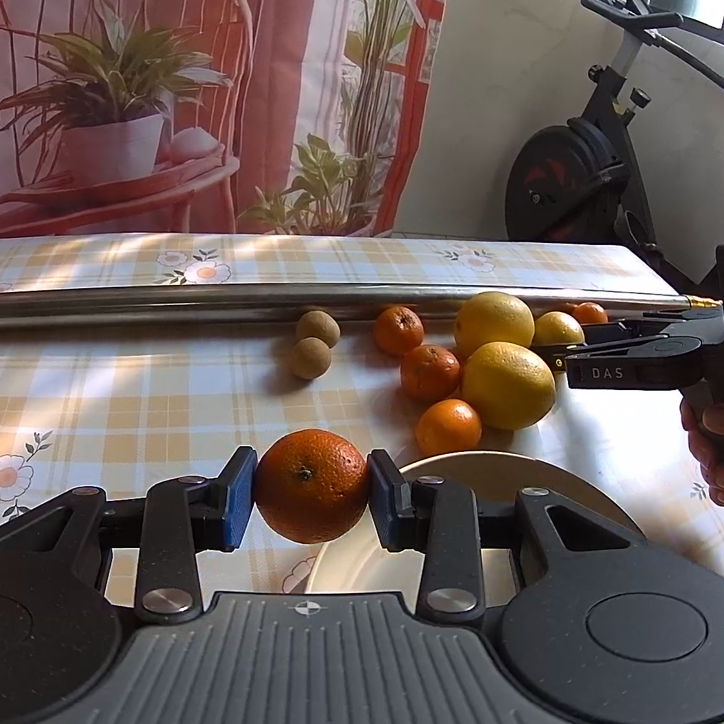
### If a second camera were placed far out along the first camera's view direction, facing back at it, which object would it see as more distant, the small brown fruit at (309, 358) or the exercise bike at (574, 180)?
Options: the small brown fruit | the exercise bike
the small brown fruit

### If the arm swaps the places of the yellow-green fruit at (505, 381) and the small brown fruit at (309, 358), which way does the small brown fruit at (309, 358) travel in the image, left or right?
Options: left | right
right

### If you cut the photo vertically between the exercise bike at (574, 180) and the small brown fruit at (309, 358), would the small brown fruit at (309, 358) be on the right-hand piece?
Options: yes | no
no

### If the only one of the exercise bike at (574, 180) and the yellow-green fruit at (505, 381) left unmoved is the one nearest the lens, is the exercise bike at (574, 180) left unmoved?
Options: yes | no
no

